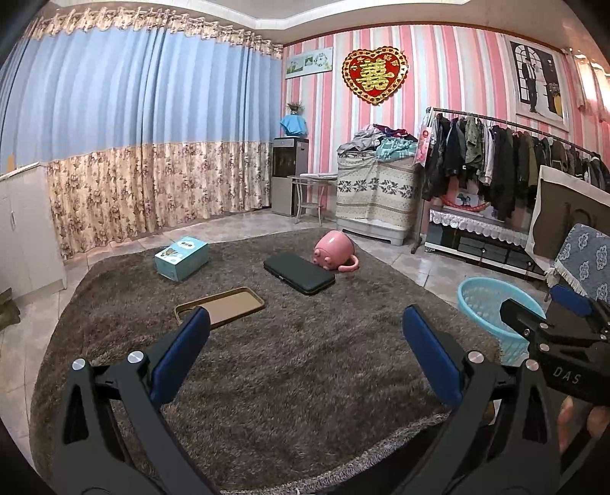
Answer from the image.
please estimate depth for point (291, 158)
Around 286.5 centimeters.
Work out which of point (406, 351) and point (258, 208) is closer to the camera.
That would be point (406, 351).
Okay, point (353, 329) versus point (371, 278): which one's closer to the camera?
Pretty sure it's point (353, 329).
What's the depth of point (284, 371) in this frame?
Roughly 25.5 centimeters.
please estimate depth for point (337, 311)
I'd say 38.5 centimeters.
